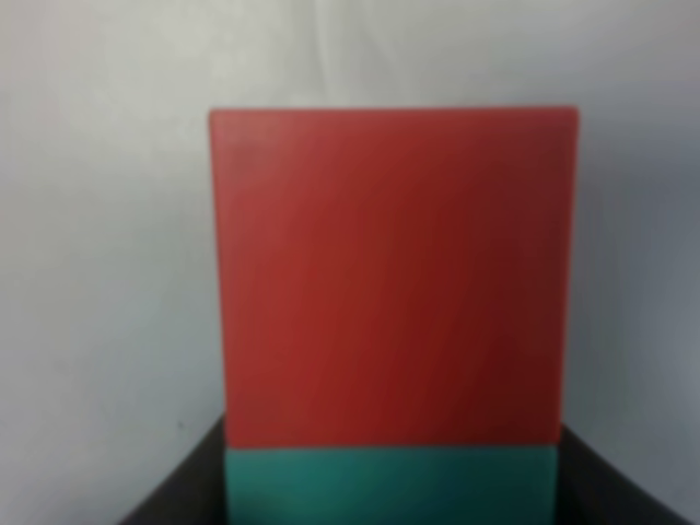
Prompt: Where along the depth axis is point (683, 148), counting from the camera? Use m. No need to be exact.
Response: 0.13 m

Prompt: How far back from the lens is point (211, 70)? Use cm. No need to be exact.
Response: 13 cm

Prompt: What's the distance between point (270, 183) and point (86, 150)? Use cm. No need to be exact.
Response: 7 cm

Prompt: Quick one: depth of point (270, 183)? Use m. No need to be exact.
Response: 0.09 m

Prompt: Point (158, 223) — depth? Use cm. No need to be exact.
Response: 14 cm

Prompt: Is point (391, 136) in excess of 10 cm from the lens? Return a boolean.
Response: False

